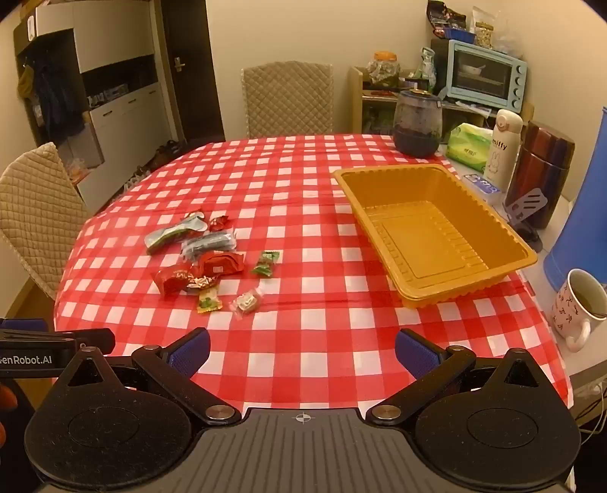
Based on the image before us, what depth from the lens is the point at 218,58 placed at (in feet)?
3.937

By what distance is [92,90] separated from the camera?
1.626 metres

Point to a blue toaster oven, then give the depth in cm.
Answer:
(486, 74), 90.6 cm

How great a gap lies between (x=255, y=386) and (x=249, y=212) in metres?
0.308

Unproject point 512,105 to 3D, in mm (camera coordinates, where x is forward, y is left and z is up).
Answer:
(946, -1028, 769)

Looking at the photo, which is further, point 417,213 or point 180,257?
point 417,213

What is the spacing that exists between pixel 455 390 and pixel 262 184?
53.6 cm

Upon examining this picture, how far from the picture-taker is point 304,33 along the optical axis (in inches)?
43.12

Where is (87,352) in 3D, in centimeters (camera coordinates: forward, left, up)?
(7.1, 7.1, -3.0)

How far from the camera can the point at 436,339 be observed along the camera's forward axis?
28.3 centimetres

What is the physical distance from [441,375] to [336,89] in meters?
1.550

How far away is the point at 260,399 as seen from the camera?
9.83 inches

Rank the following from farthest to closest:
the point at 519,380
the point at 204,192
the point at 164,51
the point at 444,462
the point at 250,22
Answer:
the point at 164,51, the point at 250,22, the point at 204,192, the point at 519,380, the point at 444,462

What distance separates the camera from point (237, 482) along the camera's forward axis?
37 millimetres

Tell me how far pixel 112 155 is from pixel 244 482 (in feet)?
8.820

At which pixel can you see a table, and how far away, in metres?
(304, 182), 0.547 metres

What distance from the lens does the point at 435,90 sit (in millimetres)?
1089

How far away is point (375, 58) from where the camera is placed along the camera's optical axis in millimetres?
1077

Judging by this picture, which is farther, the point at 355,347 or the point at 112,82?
the point at 112,82
